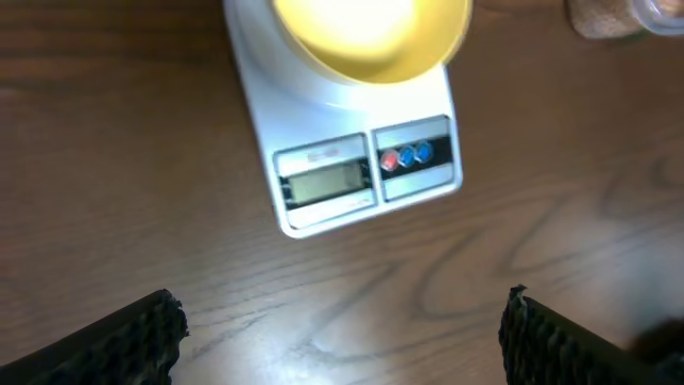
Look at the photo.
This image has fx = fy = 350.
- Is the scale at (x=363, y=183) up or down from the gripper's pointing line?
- Down.
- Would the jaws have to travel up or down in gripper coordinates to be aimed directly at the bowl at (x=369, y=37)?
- Up.
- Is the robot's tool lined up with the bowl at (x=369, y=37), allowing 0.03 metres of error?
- No.
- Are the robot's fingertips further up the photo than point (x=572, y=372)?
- Yes.
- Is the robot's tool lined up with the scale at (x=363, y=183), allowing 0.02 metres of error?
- No.
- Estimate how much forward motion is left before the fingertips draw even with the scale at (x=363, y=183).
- Approximately 16.1 centimetres.
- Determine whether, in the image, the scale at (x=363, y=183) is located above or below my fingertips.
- Above.
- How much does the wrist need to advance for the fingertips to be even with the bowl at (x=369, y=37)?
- Approximately 17.9 centimetres.
